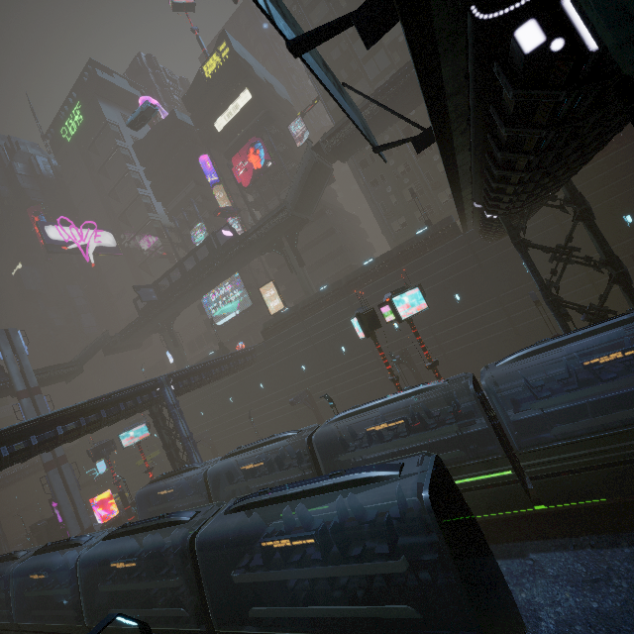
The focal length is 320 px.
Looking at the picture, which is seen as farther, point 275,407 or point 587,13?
point 275,407

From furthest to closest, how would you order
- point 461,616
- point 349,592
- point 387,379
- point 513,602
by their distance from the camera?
point 387,379
point 349,592
point 513,602
point 461,616

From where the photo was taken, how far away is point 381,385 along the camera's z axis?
3200cm

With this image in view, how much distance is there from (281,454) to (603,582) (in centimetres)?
1401

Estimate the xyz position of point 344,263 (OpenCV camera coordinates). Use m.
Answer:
(3.73, -7.39, 43.41)

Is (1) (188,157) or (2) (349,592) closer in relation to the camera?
(2) (349,592)

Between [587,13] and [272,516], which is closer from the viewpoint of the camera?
[587,13]

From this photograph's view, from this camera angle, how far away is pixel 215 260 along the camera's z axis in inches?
1569

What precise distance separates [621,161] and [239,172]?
1677 inches

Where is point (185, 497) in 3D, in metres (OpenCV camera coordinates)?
(-9.27, 12.77, 22.39)

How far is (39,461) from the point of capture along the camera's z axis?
56.2 metres

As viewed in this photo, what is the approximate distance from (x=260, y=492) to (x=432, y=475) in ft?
17.7

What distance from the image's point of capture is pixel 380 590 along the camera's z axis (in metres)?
9.19

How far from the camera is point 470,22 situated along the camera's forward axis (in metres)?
4.31

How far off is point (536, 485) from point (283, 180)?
43305 mm

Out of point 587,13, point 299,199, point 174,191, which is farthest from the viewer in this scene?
point 174,191

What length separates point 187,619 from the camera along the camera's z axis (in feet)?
37.4

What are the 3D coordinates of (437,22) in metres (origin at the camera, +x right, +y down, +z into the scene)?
(1.75, -4.29, 4.61)

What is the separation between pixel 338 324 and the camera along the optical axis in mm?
33219

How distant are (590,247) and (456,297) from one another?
388 inches

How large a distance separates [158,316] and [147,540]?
38.9 m

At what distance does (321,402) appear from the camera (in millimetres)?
35344

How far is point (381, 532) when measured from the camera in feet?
28.5
